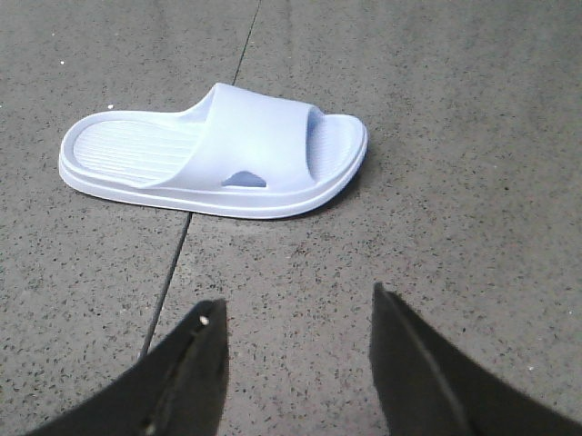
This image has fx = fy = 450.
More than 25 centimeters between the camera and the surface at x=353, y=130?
yes
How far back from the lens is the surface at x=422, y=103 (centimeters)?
around 42.7 centimeters
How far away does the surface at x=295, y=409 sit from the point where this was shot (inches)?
around 9.5 inches
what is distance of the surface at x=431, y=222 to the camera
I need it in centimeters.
around 32.6 centimeters
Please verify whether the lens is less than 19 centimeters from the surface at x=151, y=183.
no
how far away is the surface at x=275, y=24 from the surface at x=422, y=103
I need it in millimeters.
around 217 millimeters
